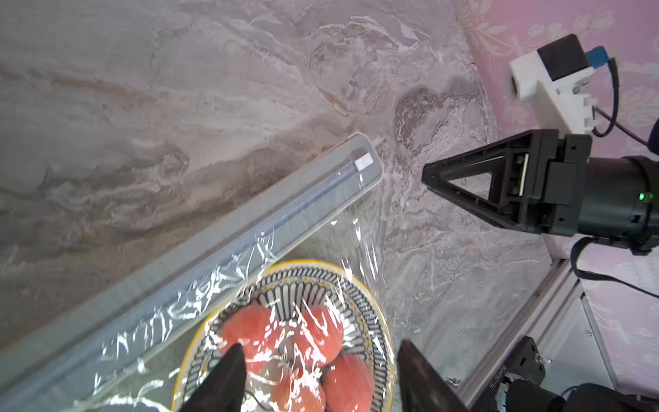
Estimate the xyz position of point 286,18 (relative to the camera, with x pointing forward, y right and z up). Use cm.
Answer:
(30.9, -5.3, 21.1)

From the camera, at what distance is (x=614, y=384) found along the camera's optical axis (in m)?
0.557

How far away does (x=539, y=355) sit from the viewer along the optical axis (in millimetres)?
442

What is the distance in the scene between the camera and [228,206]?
25.4cm

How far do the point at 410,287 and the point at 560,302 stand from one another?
0.375 meters

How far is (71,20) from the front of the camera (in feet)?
0.702

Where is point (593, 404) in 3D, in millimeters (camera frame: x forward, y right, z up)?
(307, 307, -216)

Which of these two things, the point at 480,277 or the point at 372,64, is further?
the point at 480,277

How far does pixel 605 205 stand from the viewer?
0.589 feet

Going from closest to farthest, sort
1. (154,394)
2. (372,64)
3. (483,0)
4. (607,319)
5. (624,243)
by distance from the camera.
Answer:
(624,243) < (154,394) < (372,64) < (483,0) < (607,319)

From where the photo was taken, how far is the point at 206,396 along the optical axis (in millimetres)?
68

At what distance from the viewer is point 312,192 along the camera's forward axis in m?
0.227

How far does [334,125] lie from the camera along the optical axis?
322mm

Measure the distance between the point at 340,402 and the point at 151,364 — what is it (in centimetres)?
16.5

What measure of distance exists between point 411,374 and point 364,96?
1.073 feet

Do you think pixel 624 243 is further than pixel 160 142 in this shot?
No

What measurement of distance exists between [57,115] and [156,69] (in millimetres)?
85

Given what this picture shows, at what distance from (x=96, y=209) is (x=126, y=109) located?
3.37 inches

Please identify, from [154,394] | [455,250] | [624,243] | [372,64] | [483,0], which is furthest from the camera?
[483,0]

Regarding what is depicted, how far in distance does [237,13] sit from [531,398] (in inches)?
22.99

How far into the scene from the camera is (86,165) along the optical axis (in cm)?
20.7

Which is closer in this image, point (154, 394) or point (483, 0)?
point (154, 394)

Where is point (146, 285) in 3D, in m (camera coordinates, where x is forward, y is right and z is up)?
(0.167, -0.121, -0.049)
